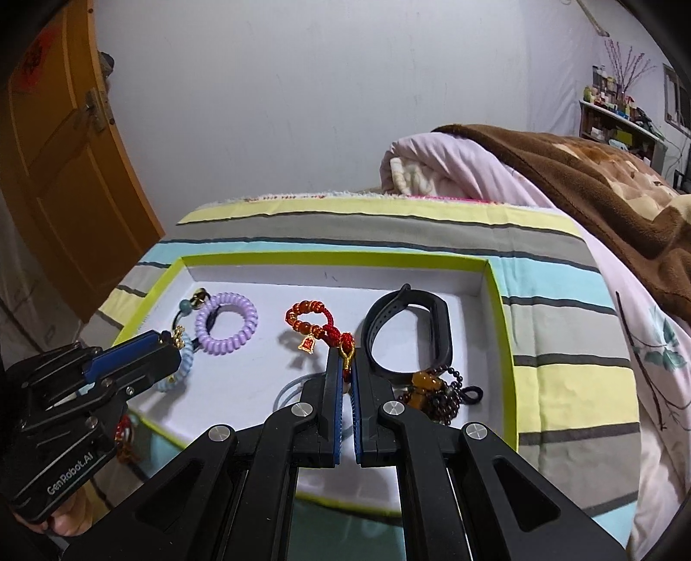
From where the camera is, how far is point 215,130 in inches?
35.56

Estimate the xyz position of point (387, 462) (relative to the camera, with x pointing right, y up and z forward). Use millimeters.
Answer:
(13, -51, 66)

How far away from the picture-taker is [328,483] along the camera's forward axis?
0.110 m

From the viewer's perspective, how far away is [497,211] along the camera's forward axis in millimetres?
249

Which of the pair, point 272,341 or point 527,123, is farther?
point 527,123

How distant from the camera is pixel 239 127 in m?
0.925

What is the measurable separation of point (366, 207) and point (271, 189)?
1024mm

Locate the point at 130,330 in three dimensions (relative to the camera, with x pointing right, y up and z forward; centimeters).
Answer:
(-18.7, -3.6, 17.6)

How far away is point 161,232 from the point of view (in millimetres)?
826

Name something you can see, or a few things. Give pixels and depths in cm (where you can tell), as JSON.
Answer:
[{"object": "red cord trinket", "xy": [122, 435]}, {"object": "dark bead bracelet", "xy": [436, 393]}, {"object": "red bead bracelet", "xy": [308, 323]}, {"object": "purple coil tie", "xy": [225, 322]}, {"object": "black wristband", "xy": [410, 332], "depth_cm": 16.8}, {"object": "orange door", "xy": [64, 172]}]

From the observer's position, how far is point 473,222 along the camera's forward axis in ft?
0.797

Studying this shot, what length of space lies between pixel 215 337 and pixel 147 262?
0.238 meters

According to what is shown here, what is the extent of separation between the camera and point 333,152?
3.601 feet

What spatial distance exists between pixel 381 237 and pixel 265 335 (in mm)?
139

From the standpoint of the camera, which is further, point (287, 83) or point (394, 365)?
point (287, 83)

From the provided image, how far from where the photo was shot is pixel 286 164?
1098 mm

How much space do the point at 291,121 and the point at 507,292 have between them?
1.123 meters
